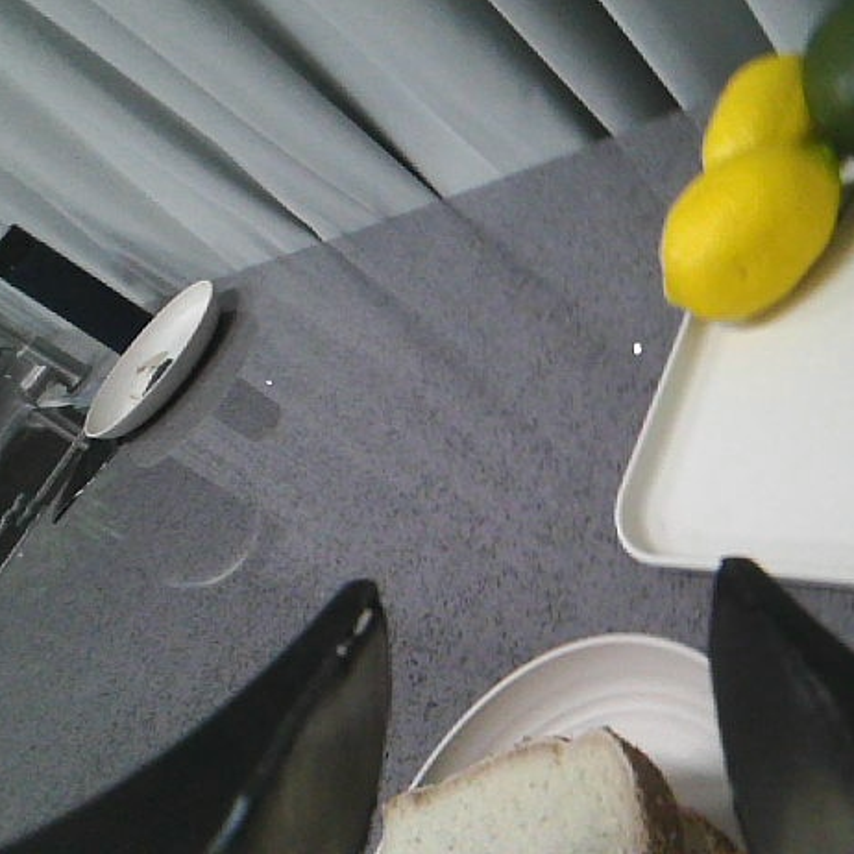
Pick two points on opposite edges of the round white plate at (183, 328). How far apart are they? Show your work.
Actual size ≈ 20.7 cm
Opposite edges: (95, 437), (213, 292)
Apparent size = √((213 − 95)² + (437 − 292)²) = 187 px
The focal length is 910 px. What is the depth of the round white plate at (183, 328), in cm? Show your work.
Distance = focal length × actual size / apparent size = 910 × 20.7 / 187 = 100.7 cm
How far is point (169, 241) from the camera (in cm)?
113.0
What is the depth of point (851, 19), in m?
0.390
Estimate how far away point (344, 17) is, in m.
0.641
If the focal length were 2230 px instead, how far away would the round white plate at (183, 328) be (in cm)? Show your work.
Distance = focal length × actual size / apparent size = 2230 × 20.7 / 187 = 246.9 cm
